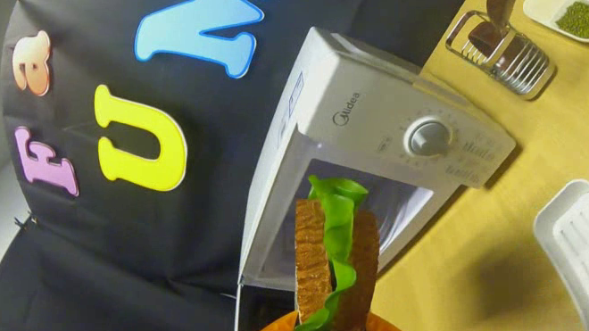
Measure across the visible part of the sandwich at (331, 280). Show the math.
Physical span ≈ 3.7 cm
Endpoints: (295, 280), (375, 281)
Apparent span = √((375 - 295)² + (281 - 280)²) = 80 px
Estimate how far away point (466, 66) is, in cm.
37.5
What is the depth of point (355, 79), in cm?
20.1
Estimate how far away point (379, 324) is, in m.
0.114
